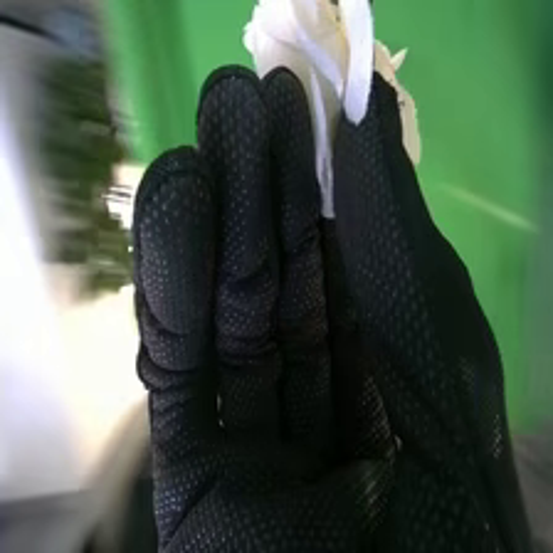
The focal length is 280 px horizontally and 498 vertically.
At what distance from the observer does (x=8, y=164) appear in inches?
88.86

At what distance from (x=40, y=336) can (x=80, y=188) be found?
0.855m

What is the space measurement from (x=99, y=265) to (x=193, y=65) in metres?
2.109

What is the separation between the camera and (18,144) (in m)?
2.267

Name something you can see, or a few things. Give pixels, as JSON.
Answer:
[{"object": "white flower", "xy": [309, 50]}]

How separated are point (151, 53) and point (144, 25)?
60 mm

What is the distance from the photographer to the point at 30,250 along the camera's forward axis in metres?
2.415

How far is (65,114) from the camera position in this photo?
2.366 m

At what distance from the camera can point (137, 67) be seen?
3.664ft

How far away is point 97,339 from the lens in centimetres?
278.1

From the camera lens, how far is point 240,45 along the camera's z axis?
1.081 meters

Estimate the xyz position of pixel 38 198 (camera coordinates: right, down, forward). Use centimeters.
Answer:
(-209.6, -37.1, 240.3)

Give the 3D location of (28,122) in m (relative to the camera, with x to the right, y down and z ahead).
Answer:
(-2.064, -0.705, 2.276)

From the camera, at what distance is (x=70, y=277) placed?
259.7cm
